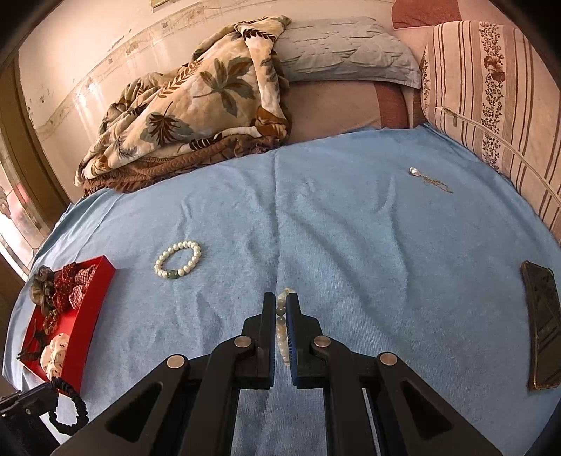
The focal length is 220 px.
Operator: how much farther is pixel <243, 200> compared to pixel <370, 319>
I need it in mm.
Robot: roughly 173 millimetres
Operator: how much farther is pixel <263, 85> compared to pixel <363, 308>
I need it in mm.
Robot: roughly 194 millimetres
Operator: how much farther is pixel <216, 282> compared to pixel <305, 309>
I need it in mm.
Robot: roughly 45 millimetres
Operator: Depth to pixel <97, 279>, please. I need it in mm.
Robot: roughly 240 millimetres
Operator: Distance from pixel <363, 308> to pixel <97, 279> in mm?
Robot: roughly 356 millimetres
